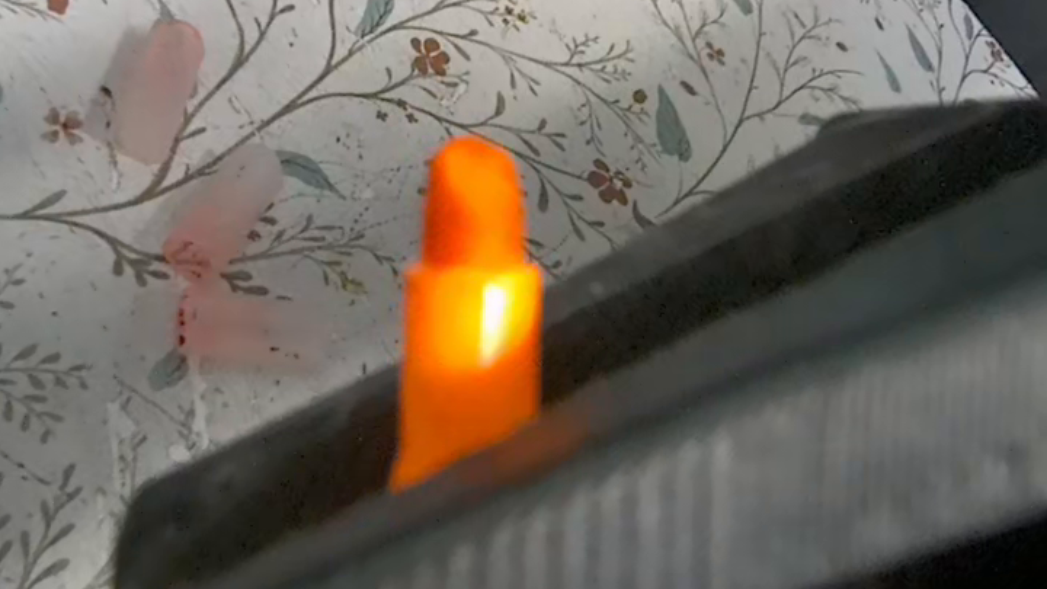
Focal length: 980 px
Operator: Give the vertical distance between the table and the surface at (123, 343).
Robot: 0.0 cm
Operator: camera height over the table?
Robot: 21.3 cm
